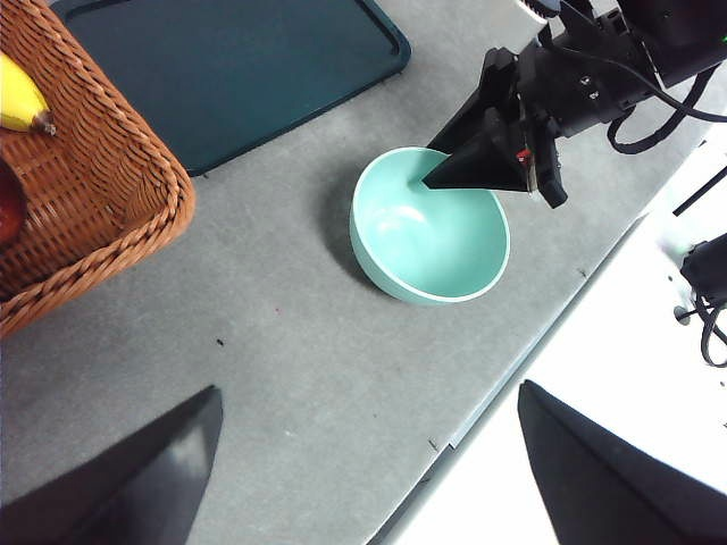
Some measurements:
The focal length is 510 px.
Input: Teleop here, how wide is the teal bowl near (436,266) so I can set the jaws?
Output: roughly 11.7cm
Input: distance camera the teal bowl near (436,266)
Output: roughly 40.0cm
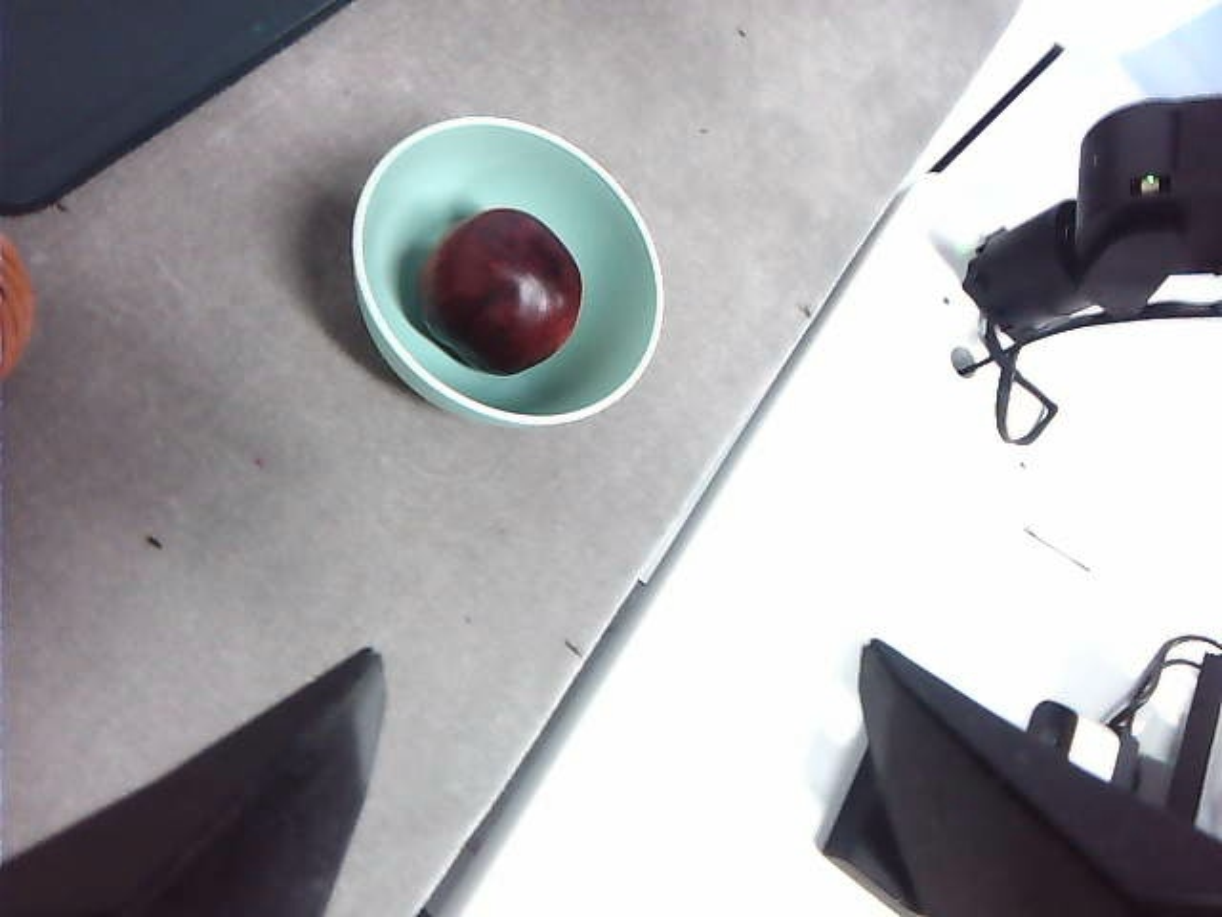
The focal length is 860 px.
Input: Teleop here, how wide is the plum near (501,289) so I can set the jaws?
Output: roughly 5.7cm
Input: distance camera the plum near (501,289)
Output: roughly 31.5cm
